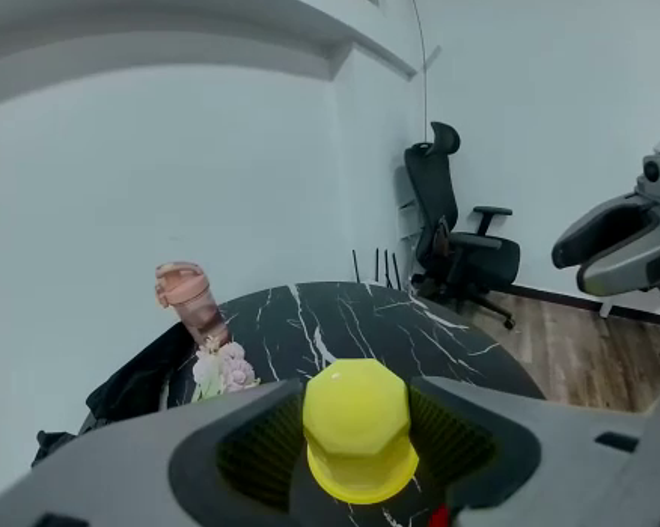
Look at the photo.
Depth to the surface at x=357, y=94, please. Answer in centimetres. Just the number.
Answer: 77.4
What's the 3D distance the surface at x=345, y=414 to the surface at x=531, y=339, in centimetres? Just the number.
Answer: 149.1
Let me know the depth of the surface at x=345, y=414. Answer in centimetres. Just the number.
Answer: 9.8
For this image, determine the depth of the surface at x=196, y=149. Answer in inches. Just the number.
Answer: 19.2
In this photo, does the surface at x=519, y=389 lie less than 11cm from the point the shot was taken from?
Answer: no
